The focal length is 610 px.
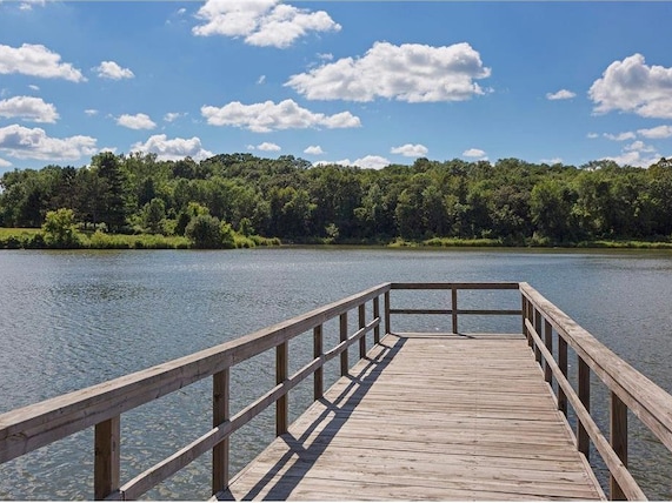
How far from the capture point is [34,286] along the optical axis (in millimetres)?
30112

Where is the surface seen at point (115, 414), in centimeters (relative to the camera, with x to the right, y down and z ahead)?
(-95, 70, 262)

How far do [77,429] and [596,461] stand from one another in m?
6.66

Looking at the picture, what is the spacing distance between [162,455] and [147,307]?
612 inches

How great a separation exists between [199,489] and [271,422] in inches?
90.7

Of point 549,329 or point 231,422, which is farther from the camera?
point 549,329

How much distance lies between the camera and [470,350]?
9.29m

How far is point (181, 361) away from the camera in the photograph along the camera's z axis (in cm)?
333

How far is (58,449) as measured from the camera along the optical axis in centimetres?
793

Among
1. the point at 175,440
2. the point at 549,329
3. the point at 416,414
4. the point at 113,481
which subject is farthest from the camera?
the point at 175,440

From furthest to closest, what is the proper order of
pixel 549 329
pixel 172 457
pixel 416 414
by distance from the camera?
pixel 549 329 → pixel 416 414 → pixel 172 457

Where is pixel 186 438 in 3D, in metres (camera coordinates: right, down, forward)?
(-2.05, 2.58, 8.33)

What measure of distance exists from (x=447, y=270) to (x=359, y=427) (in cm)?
3625

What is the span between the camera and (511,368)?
7.94m

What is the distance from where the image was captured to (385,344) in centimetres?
986

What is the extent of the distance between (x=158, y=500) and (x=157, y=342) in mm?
9611

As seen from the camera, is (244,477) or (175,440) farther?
(175,440)

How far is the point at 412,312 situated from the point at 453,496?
670cm

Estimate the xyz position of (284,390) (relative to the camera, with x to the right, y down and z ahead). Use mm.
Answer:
(-416, 1120, 4874)

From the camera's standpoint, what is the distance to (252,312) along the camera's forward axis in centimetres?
2124

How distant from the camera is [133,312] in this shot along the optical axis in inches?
839

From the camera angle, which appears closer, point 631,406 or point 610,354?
point 631,406

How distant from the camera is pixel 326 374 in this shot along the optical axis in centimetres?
1161
